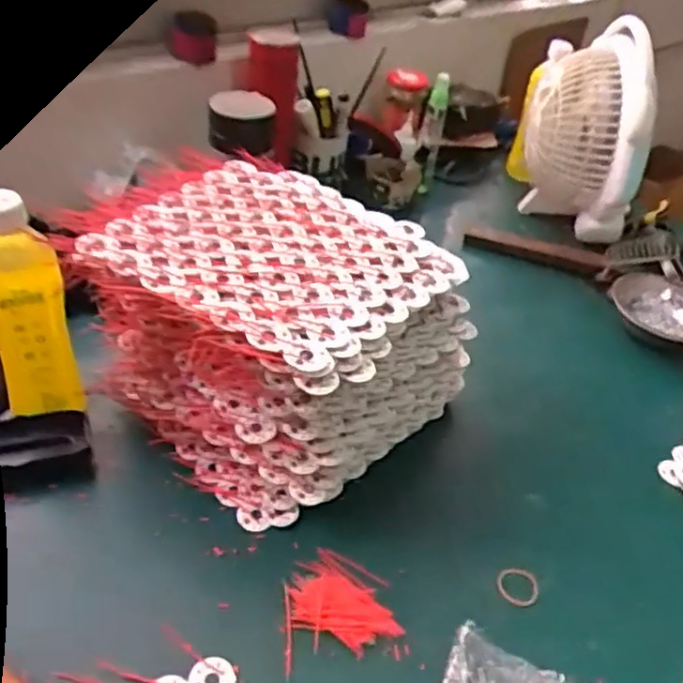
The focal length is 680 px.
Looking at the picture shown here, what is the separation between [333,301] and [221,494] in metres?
0.201

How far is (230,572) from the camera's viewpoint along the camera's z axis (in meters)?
0.537

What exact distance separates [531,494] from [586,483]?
0.055m

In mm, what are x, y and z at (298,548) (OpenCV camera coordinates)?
(-35, 170, 560)

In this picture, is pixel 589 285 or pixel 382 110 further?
pixel 382 110

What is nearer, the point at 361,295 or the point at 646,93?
the point at 361,295

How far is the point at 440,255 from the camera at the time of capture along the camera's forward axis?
2.028 ft

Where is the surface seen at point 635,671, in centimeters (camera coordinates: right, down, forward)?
(22.2, 24.9, 51.5)

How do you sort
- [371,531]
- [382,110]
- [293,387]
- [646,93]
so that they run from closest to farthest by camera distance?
[293,387] → [371,531] → [646,93] → [382,110]

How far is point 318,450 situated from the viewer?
539 millimetres

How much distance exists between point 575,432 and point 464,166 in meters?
0.569

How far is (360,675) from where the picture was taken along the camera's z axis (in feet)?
1.608

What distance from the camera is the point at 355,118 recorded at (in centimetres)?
99.6

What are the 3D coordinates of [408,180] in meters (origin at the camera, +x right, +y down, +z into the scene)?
(0.099, -0.239, 1.012)

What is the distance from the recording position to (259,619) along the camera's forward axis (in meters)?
0.510

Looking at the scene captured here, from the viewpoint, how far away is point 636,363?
0.803 metres

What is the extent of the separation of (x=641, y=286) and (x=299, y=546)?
58.2 cm

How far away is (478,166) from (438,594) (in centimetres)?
77.9

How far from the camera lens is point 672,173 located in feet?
5.926

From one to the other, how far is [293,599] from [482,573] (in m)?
0.160

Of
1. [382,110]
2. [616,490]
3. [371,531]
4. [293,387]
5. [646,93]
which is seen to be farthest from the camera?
[382,110]

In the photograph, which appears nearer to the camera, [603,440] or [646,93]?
[603,440]

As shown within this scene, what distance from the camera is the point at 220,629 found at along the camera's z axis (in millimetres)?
500
